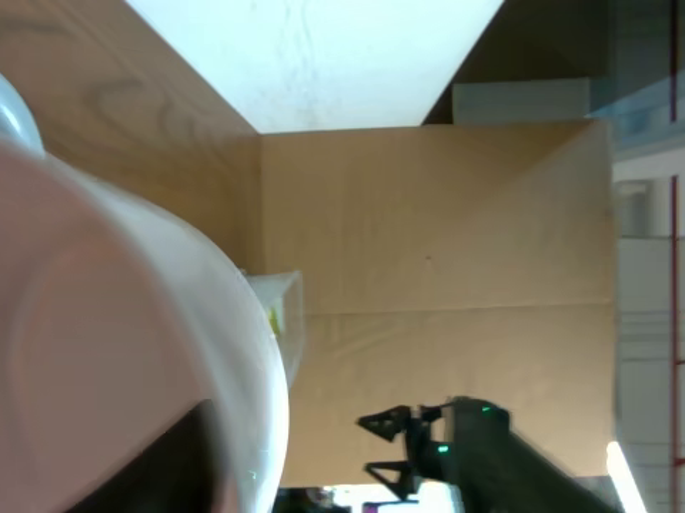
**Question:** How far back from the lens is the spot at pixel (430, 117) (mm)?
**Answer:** 1026

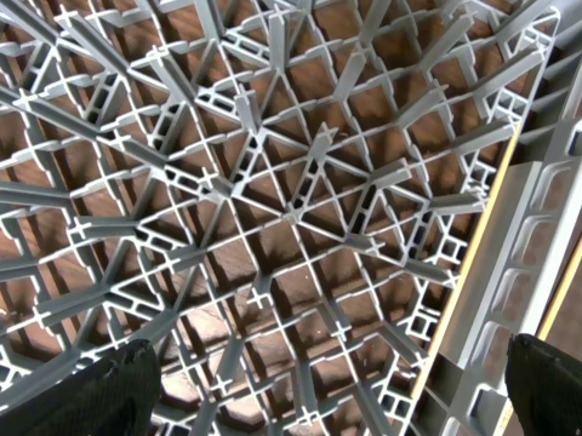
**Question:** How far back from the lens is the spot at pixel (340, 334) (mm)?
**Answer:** 307

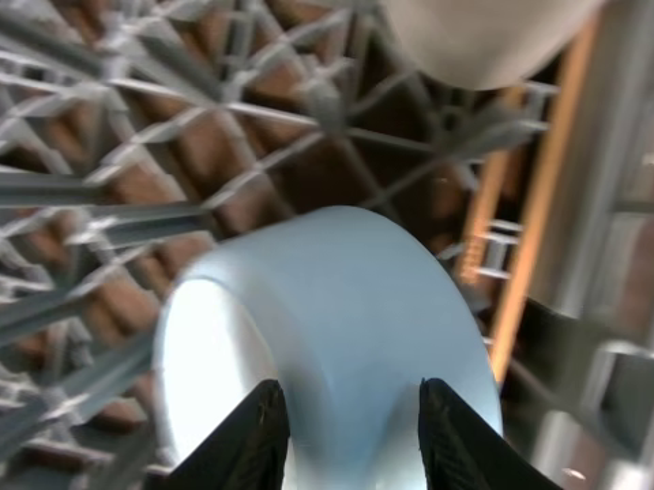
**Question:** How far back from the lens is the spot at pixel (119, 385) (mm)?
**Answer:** 149

